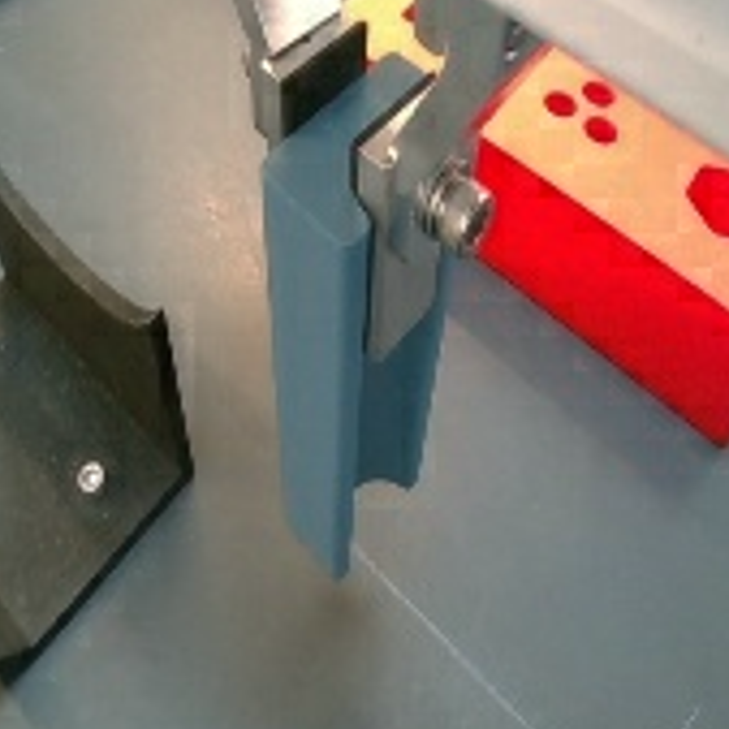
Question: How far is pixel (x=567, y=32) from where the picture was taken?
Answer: 3.0 inches

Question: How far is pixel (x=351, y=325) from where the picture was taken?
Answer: 5.6 inches

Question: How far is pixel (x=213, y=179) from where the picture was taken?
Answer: 13.7 inches

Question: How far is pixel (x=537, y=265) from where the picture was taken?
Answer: 12.3 inches

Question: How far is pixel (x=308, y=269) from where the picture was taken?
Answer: 5.5 inches

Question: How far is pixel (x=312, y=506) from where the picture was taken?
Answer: 7.3 inches

